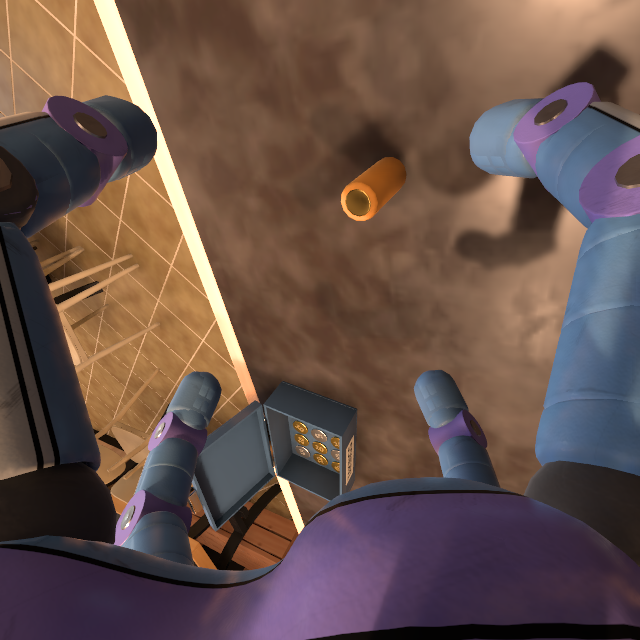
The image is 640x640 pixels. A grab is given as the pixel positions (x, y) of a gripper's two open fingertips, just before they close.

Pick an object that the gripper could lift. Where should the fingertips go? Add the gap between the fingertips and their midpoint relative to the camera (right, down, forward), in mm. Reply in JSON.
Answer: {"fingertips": [[354, 157], [398, 213]], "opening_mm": 46, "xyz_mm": [37, -87, 258]}

